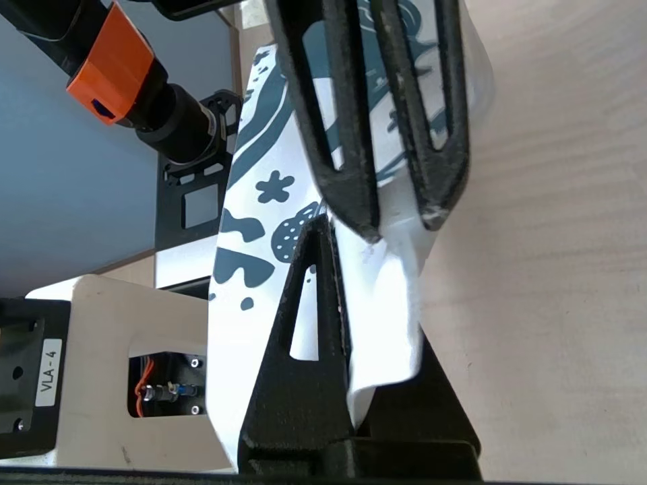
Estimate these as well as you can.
From the spot at (69,201), how far is the spot at (455,353) in m? No need to be exact.
Answer:
1.16
Where along the depth axis is the spot at (69,201), counting from the camera in m? No need to be exact.
Answer:
1.11
For this image, is the camera closer to the spot at (85,66) or not, when compared with the spot at (612,172)? (Y/N)
Answer:
N
If you measured from the camera, would the spot at (88,140) or the spot at (132,98) be closer?
Answer:
spot at (132,98)
Distance of the spot at (455,353) from the lens in m? No need to be exact.
Answer:
0.23
Depth reading at the spot at (604,322) in m? No need to be exact.
Answer:
0.21
Give an estimate of the distance between the spot at (604,322) and the spot at (612,172). Use m. No need to be exact.
Answer:
0.08
